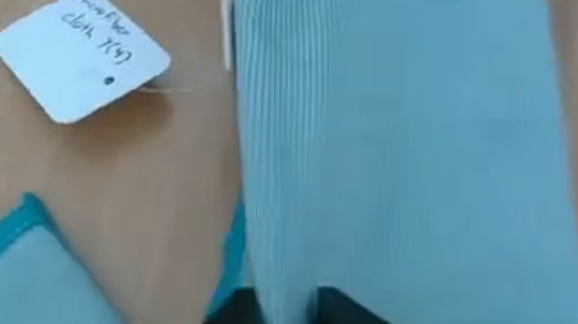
Sliding the white tag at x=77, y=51 over to the teal hem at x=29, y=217 would move it in the image in this vertical direction: down.
For the white tag to be centred across the width of the image, it must move to the right.
